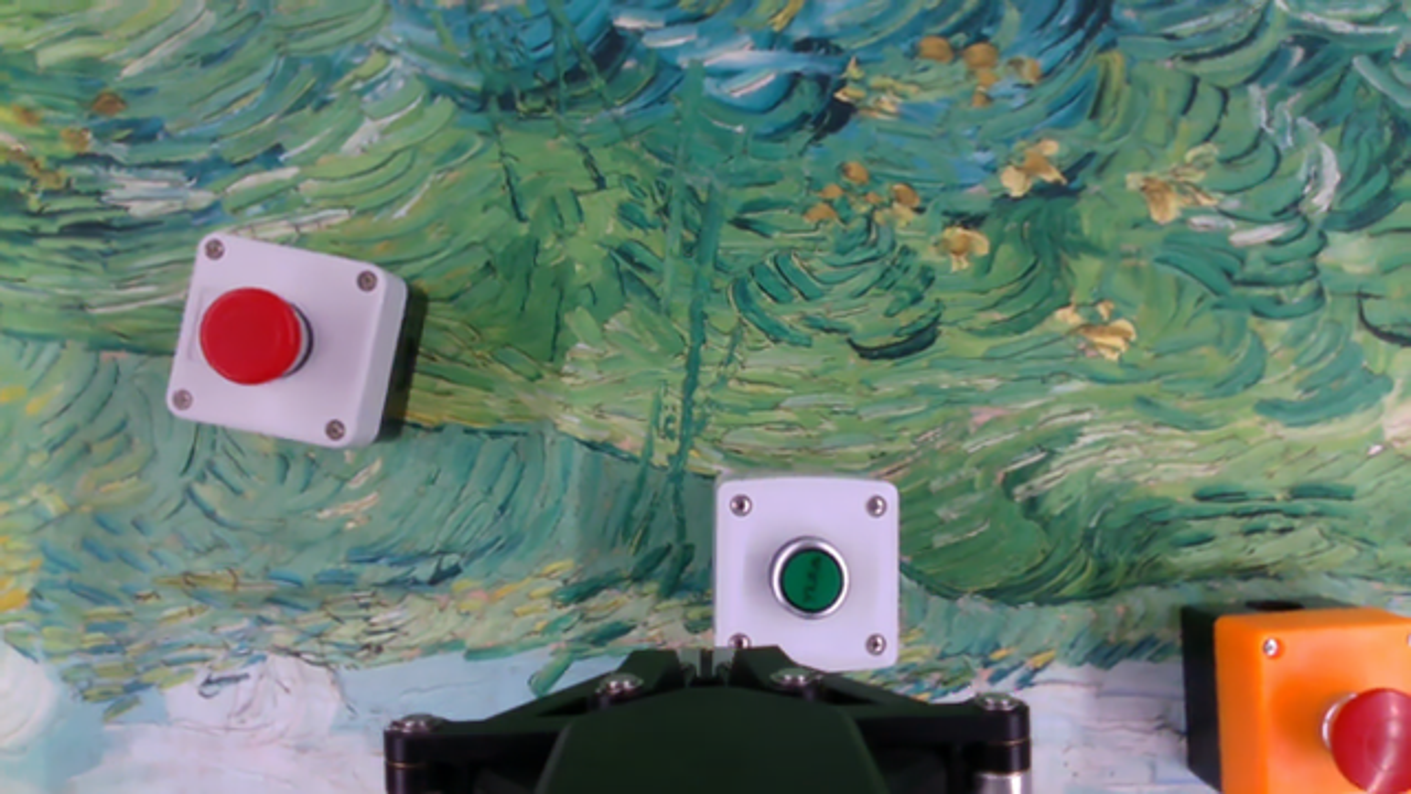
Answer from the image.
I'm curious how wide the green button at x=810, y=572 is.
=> around 0.9 inches
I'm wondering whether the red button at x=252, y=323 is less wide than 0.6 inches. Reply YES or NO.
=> NO
